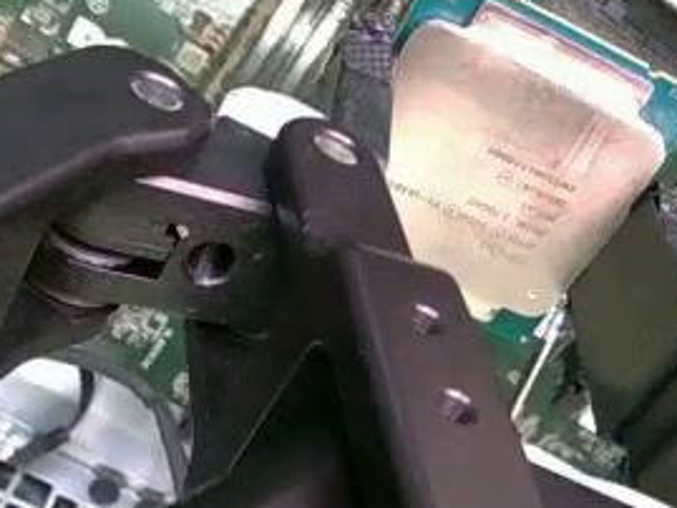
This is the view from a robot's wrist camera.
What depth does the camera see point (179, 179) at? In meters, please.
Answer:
Around 0.102 meters.
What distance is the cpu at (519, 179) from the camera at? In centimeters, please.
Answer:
Looks like 14.7 centimeters.
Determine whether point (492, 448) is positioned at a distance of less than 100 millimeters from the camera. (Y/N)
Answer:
Y.
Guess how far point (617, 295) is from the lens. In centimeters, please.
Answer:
I'd estimate 14.4 centimeters.
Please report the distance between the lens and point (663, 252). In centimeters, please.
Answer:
Approximately 13.8 centimeters.
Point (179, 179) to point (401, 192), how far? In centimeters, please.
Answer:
About 5.4 centimeters.
